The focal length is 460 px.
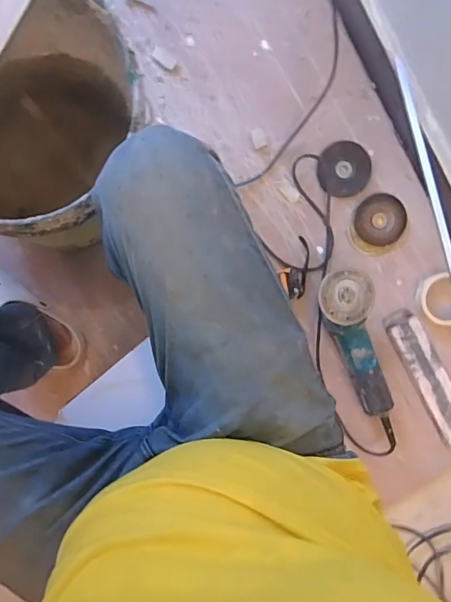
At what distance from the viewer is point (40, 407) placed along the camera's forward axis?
0.799 metres

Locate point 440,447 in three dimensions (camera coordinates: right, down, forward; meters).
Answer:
(0.412, 0.285, 0.895)

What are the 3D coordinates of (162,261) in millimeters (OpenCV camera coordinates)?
(-55, -33, 397)

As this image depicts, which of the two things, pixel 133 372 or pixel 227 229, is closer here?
pixel 227 229

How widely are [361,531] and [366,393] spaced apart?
511 millimetres

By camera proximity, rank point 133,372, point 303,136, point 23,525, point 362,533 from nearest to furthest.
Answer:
point 362,533 < point 23,525 < point 133,372 < point 303,136

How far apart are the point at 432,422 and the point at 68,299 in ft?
2.407

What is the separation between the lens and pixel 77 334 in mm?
812

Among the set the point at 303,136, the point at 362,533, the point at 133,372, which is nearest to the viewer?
the point at 362,533

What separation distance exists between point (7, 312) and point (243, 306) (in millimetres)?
439

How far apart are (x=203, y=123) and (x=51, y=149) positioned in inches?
11.28

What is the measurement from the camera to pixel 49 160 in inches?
34.37

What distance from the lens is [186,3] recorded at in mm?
910

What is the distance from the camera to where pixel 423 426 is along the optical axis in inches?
35.43

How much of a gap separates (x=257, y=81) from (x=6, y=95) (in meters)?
0.442

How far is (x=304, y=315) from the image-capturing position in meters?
0.875

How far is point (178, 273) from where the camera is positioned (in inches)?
15.62

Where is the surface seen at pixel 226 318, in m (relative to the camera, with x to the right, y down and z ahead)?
(0.000, 0.017, 0.402)

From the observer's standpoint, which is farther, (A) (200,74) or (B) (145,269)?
(A) (200,74)

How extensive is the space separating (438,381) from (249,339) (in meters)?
0.631

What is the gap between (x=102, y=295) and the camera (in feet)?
2.818

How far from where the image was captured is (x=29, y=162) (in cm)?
83.2

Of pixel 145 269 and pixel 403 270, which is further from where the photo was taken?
pixel 403 270
